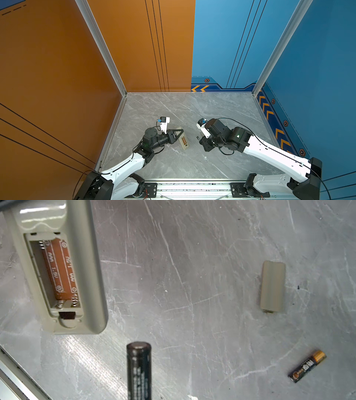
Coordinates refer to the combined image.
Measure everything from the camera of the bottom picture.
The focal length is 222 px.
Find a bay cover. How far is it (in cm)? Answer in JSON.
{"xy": [273, 287], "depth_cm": 25.6}
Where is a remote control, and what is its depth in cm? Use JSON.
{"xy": [43, 220], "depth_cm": 11.9}
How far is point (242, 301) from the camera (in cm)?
26.8
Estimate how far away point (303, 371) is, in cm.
23.9
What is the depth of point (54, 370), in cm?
30.2
